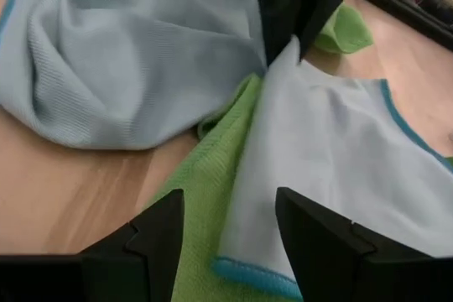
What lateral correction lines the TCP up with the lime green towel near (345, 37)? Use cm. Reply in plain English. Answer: The arm's lateral step to align the jaws with the lime green towel near (345, 37) is 13.2 centimeters right.
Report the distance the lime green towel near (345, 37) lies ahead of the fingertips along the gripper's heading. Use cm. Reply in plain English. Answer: To be level with the lime green towel near (345, 37), the gripper must still advance 20.1 centimeters.
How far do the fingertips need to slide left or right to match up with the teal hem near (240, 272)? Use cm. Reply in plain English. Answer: For the fingers to line up with the teal hem near (240, 272), the hand should shift 0.3 centimeters right.
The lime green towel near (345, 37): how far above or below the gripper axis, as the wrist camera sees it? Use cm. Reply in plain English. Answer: According to the wrist camera, the lime green towel near (345, 37) sits relative to the claw's center line at 6.9 centimeters up.
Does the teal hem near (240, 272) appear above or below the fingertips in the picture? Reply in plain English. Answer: The teal hem near (240, 272) appears below the fingertips in the picture.
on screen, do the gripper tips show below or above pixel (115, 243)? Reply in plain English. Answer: In the photo, the gripper tips are above pixel (115, 243).
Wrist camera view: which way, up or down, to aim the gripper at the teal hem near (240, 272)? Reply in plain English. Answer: In the wrist camera frame, the gripper points at the teal hem near (240, 272) by going down.
